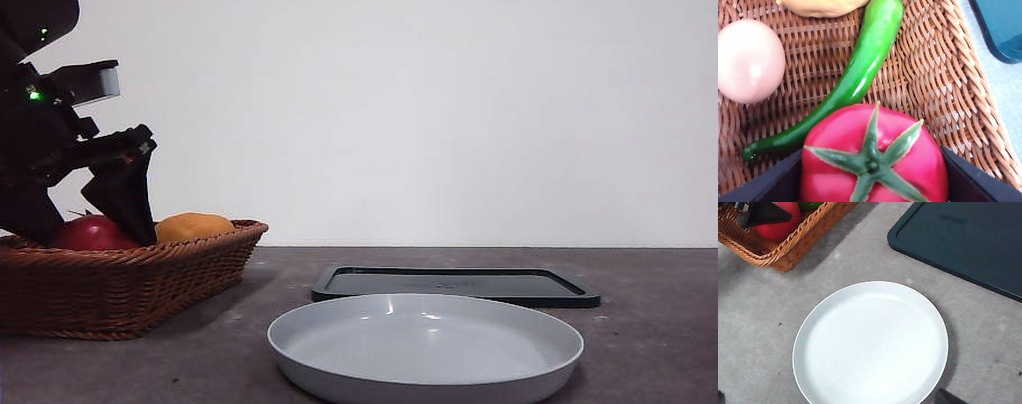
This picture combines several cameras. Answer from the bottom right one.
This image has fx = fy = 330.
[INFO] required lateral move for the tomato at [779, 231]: left
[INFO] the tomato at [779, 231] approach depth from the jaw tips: 16.6in
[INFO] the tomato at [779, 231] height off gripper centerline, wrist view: up: 0.8in
